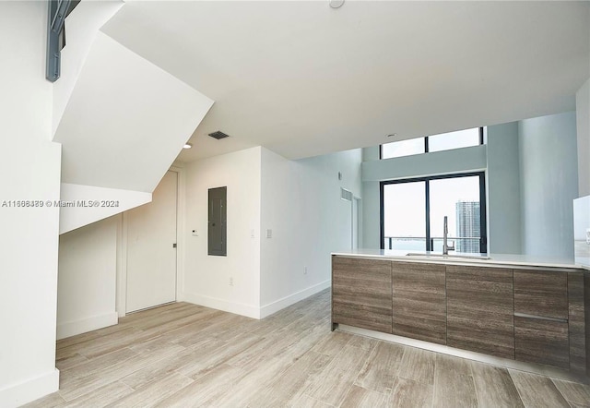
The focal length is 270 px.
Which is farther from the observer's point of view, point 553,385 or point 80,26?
point 553,385

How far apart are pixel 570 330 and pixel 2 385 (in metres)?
4.04

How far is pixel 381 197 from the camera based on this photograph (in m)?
7.22

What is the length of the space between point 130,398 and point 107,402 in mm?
137

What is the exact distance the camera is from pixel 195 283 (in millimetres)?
4285

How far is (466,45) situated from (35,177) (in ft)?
9.97

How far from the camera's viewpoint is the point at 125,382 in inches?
81.7

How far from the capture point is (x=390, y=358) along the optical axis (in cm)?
248

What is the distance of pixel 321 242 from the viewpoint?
16.8ft

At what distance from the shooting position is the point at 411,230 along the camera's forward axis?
6.65 meters

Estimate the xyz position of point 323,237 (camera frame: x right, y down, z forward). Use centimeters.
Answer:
(55, 65, 518)

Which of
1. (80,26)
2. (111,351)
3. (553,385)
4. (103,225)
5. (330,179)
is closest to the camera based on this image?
(80,26)

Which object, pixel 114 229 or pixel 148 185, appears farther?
pixel 114 229

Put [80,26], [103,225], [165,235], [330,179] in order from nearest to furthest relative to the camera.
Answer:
1. [80,26]
2. [103,225]
3. [165,235]
4. [330,179]

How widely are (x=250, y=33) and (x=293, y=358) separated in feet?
8.61

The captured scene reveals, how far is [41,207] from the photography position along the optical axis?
75.8 inches

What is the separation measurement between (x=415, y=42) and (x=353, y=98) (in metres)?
0.73

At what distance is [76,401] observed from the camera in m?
1.84

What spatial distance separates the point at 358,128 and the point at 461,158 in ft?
13.3

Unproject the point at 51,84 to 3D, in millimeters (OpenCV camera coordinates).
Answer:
(-1844, -903, 2016)

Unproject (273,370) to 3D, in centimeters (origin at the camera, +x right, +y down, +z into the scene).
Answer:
(-18, 142, 228)

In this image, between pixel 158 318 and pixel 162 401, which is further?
pixel 158 318

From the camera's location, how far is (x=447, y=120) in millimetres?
2775
